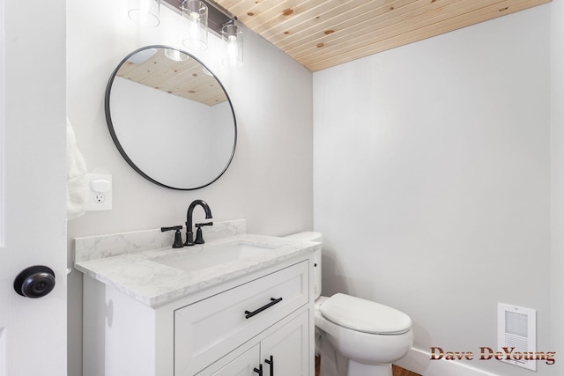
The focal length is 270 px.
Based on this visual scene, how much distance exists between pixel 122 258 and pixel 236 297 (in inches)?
18.9

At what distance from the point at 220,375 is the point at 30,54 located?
954mm

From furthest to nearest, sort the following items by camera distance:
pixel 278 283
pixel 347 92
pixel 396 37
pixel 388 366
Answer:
1. pixel 347 92
2. pixel 396 37
3. pixel 388 366
4. pixel 278 283

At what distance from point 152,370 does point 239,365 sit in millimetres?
317

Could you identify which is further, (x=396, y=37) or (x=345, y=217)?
(x=345, y=217)

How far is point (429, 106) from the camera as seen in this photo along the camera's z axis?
175 centimetres

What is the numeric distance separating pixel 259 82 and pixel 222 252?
43.7 inches

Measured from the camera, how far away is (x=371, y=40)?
179cm

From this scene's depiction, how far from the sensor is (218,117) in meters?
1.48

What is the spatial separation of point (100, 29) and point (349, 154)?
1632 millimetres

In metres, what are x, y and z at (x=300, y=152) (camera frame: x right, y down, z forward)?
(0.14, -0.28, 2.12)

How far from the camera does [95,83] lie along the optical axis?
1.04 meters

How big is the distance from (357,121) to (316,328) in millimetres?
1443

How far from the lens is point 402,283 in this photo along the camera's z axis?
1836 millimetres

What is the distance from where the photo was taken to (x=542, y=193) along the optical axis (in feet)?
4.69

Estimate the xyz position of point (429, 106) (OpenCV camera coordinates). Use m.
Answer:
(0.96, -0.53, 1.75)

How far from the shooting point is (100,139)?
105 cm

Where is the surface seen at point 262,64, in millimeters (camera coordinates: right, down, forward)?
(-132, -820, 1789)

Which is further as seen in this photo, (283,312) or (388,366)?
(388,366)

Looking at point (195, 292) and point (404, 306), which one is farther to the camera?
point (404, 306)

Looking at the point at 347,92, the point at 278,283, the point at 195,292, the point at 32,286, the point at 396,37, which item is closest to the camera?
the point at 32,286

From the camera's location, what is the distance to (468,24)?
1.61 metres

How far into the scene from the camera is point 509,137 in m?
1.51
